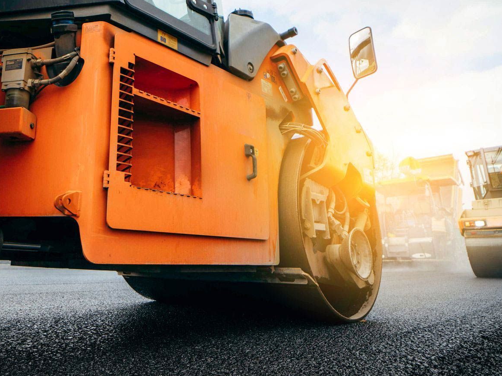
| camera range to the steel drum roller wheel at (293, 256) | 258.7 centimetres |
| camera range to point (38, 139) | 181.4 centimetres |
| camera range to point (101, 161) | 174.6 centimetres |
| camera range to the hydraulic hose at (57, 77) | 176.6 centimetres |
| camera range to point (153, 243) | 188.1 centimetres |
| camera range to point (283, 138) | 279.9 centimetres |
